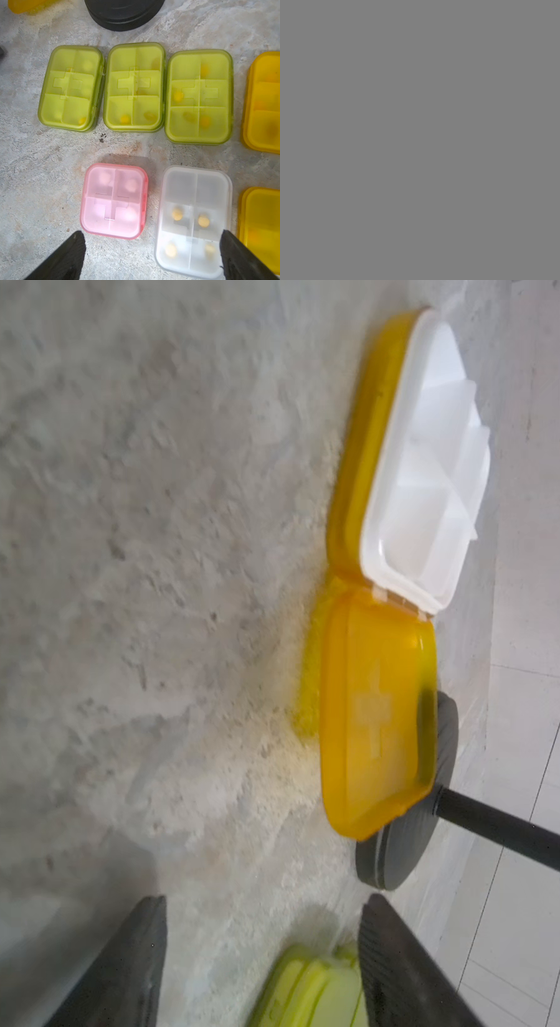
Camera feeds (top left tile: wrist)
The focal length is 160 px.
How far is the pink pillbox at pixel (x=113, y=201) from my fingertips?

3.3 in

